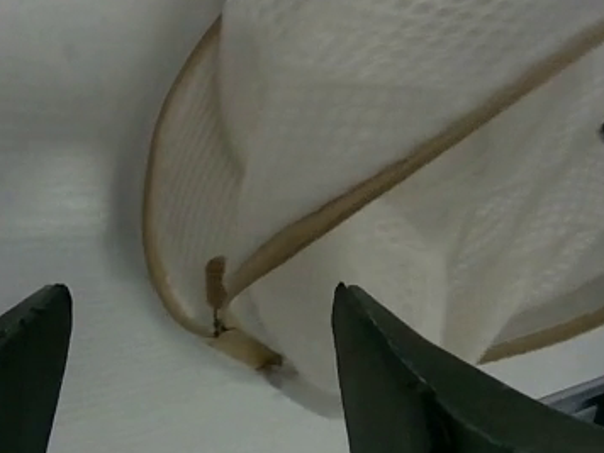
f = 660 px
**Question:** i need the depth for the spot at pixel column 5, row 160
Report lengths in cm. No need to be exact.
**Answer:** 18 cm

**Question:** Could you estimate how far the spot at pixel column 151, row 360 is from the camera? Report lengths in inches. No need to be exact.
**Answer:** 9 in

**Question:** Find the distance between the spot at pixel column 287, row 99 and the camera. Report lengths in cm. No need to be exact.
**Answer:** 16 cm

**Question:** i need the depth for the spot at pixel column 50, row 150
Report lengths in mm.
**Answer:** 183 mm

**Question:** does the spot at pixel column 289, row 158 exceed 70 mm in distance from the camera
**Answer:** yep

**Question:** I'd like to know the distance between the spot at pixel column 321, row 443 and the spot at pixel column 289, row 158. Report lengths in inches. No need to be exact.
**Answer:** 7 in

